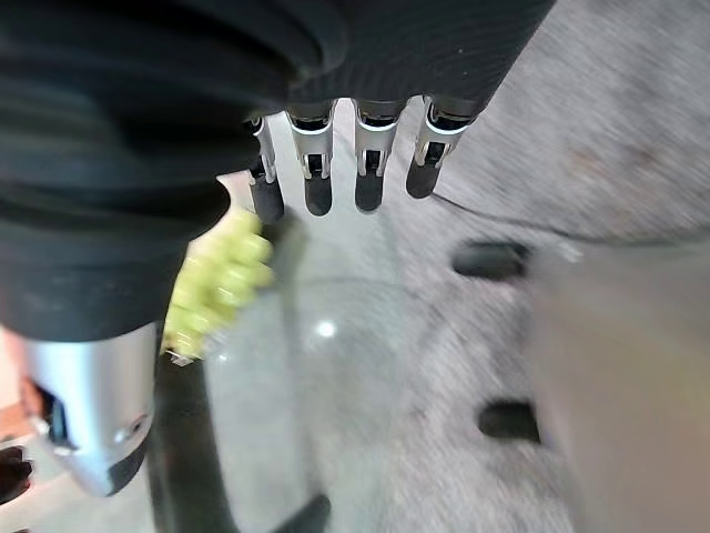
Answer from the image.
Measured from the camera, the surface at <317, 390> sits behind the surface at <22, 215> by 70.1 cm.
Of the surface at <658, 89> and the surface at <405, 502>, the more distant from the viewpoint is the surface at <405, 502>.
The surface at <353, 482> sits 74.0 cm from the camera.
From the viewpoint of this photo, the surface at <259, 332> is 77.2 cm away.
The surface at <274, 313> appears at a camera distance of 75.7 cm.
